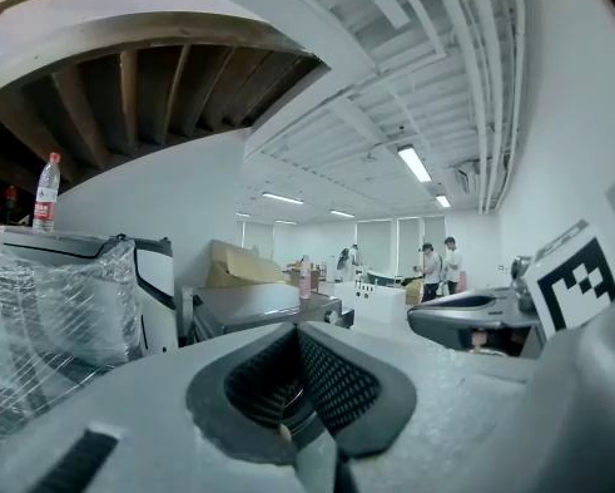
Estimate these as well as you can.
Question: I need to know which of point x=304, y=148 and point x=392, y=187 is farther from the camera.
Answer: Point x=392, y=187 is further away.

Question: I need to know which of point x=340, y=211 and point x=192, y=141 is farther from the camera.
Answer: Point x=340, y=211 is further away.

Question: I need to know which of point x=342, y=137 and point x=153, y=203 is farther from the camera.
Answer: Point x=342, y=137 is further away.

Question: What's the z-distance of point x=351, y=108 from the camera?
Answer: About 1.63m.

